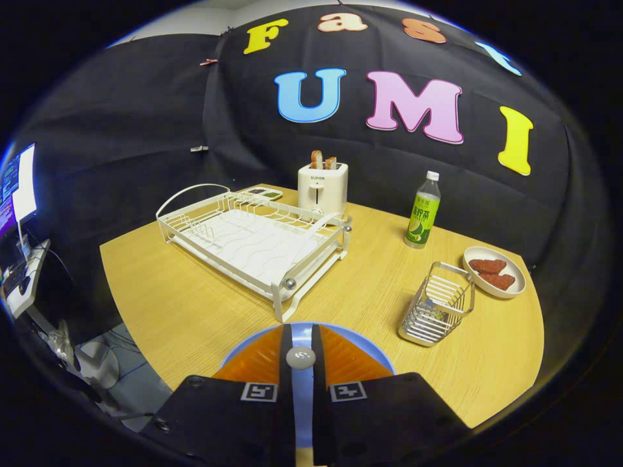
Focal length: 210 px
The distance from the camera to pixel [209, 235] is 48.7 centimeters.
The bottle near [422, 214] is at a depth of 45.3 centimeters.
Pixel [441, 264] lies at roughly 26.4 centimeters from the camera.
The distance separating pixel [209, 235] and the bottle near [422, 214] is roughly 52.2 centimeters.
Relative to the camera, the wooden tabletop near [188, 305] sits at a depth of 28.5 centimeters.
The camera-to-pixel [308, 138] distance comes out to 77.8 centimeters.
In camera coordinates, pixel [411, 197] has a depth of 70.9 centimeters.
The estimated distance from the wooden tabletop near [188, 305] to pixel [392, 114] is 83.1 centimeters.
